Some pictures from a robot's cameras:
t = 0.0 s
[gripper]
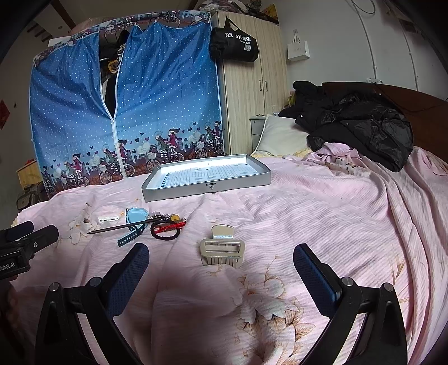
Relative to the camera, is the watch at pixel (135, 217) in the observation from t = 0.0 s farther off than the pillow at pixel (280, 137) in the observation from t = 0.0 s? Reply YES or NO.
NO.
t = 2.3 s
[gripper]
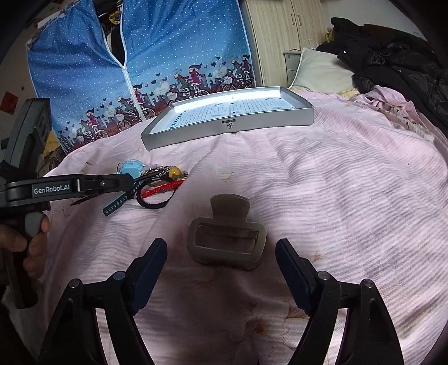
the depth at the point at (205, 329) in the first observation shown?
13.3 centimeters.
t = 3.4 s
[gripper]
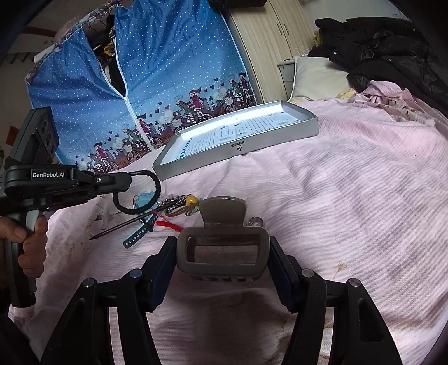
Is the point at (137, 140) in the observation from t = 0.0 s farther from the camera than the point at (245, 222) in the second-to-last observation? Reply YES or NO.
YES.
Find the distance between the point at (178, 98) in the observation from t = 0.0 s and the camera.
100.5 centimeters.
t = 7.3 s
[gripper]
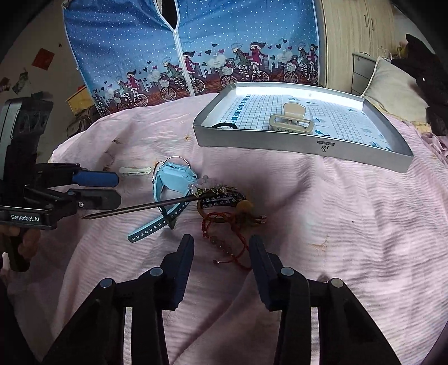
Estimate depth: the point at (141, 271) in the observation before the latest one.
7.4 centimeters.
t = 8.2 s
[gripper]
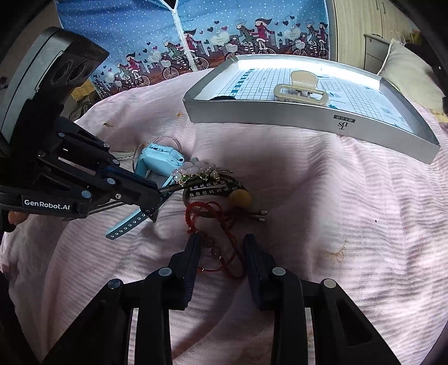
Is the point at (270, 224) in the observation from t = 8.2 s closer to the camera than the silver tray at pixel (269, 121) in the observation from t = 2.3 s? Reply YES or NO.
YES.
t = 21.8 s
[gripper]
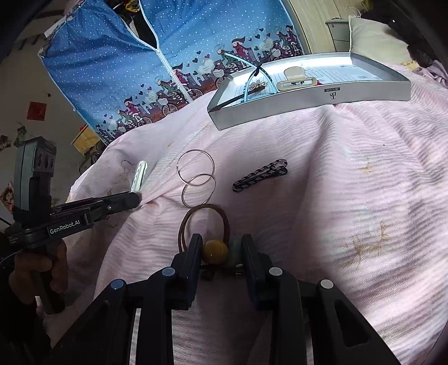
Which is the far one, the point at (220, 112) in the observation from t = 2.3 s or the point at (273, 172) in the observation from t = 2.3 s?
The point at (220, 112) in the observation from t = 2.3 s.
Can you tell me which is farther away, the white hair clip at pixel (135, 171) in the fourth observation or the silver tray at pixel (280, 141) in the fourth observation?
The white hair clip.
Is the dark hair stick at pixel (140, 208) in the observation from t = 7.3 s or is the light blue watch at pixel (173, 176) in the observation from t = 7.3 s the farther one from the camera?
The light blue watch.
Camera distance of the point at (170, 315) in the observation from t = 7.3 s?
10.6 centimeters.
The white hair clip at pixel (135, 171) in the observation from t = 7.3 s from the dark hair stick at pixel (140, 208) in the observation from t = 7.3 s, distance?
10.3 centimeters.
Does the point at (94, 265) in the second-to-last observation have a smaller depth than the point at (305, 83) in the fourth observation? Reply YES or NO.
YES.
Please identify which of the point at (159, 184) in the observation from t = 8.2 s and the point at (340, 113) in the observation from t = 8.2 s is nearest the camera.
The point at (340, 113) in the observation from t = 8.2 s.
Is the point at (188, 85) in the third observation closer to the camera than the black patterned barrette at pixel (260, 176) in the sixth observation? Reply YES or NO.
NO.
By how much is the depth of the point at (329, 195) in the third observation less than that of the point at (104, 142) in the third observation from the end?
18.1 centimeters.
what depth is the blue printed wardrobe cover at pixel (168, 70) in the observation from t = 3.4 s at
78.7 centimeters.
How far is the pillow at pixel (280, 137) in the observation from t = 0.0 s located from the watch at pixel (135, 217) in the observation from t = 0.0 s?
81.3 centimeters.
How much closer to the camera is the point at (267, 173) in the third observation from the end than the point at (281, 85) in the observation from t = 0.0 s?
110.7 centimeters.
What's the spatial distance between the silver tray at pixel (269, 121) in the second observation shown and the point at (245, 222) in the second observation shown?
21.9 centimeters.
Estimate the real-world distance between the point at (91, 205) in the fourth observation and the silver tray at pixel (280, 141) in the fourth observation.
21.9 centimeters.
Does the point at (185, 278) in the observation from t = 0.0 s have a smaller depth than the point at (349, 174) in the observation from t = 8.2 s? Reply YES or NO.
NO.
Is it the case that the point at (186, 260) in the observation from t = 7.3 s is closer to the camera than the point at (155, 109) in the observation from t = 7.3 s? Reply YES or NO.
YES.
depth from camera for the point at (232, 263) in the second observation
12.2 centimeters.
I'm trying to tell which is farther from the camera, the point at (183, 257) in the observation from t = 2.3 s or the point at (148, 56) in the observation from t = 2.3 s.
The point at (148, 56) in the observation from t = 2.3 s.
